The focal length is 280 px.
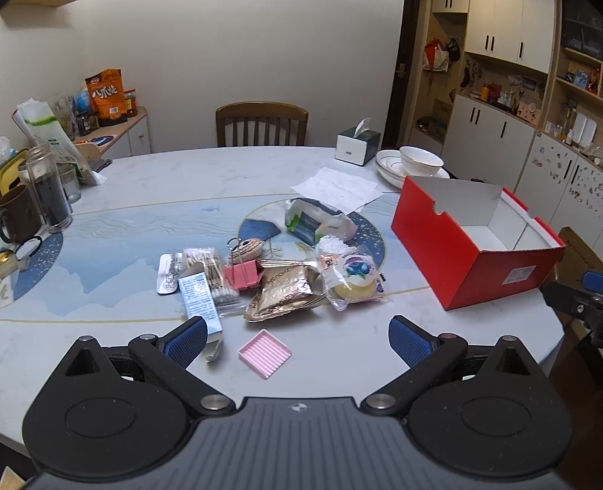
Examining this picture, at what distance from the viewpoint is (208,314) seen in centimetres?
27.8

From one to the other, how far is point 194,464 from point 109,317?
35.1cm

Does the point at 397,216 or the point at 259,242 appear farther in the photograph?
the point at 397,216

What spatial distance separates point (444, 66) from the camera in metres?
2.322

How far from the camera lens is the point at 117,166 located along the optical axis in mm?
664

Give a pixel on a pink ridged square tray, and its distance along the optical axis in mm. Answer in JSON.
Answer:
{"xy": [265, 353], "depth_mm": 292}

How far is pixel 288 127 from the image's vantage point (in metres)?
1.306

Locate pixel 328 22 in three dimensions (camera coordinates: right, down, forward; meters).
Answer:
(0.147, -1.117, 1.039)

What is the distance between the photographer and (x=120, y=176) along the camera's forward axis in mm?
616

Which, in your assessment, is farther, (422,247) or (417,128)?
(417,128)

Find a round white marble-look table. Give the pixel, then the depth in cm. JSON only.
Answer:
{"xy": [151, 177], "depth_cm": 60.9}

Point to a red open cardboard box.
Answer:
(476,241)

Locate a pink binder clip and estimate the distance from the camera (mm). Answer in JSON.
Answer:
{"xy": [244, 276], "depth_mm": 346}

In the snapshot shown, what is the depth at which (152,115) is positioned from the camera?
1.157 metres

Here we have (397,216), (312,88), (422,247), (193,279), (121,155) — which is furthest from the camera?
(312,88)

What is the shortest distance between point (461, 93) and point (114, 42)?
282.8 cm

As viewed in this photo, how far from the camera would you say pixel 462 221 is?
1.763 ft

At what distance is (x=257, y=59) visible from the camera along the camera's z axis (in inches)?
43.85

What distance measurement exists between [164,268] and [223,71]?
3.827 feet

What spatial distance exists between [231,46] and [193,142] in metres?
0.530

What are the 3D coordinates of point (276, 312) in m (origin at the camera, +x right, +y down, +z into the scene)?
(-0.026, 0.071, 0.321)
